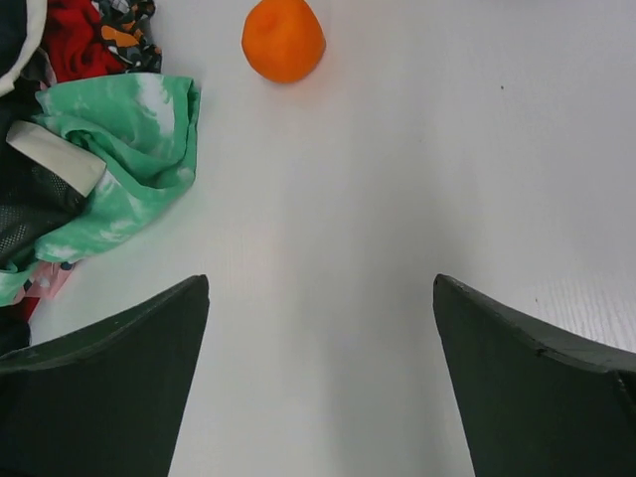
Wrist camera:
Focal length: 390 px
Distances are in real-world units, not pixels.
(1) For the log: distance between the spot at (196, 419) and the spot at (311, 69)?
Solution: The Euclidean distance from the spot at (196, 419) to the spot at (311, 69) measures 33.8cm.
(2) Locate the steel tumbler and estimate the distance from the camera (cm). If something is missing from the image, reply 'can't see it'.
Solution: can't see it
